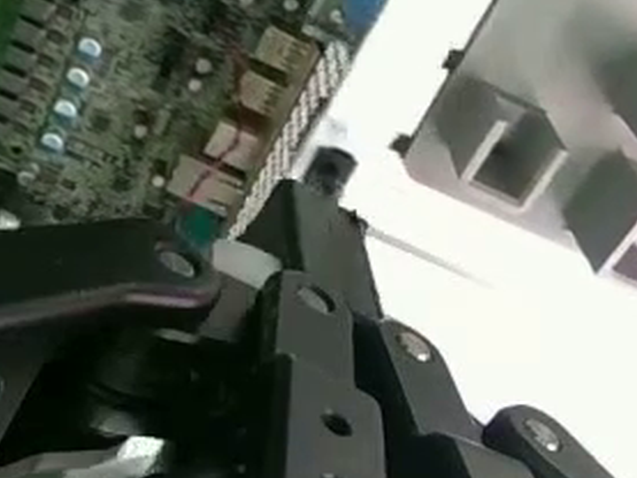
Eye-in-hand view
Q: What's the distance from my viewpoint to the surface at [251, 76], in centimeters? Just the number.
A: 33.0
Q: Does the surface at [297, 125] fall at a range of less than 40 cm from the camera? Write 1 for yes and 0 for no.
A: 1
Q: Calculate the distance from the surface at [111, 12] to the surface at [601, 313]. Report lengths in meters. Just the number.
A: 0.253
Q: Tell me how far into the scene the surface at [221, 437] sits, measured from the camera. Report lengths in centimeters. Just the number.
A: 10.8
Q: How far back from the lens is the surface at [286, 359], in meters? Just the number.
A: 0.103
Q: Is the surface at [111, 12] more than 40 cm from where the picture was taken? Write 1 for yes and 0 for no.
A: 0
